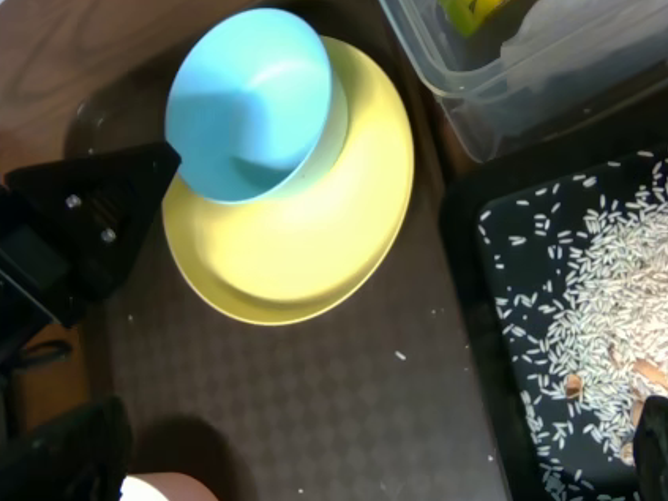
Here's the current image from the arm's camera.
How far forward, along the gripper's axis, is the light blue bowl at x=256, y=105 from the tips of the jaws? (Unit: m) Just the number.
0.29
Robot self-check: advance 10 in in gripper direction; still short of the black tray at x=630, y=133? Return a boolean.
False
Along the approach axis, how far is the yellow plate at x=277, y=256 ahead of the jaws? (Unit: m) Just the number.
0.23
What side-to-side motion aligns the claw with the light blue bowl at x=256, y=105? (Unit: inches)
left by 3
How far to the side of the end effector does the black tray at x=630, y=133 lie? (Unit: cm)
right by 13
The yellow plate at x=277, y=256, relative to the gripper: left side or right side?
left
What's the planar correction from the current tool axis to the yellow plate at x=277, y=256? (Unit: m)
left by 0.07, then down by 0.07
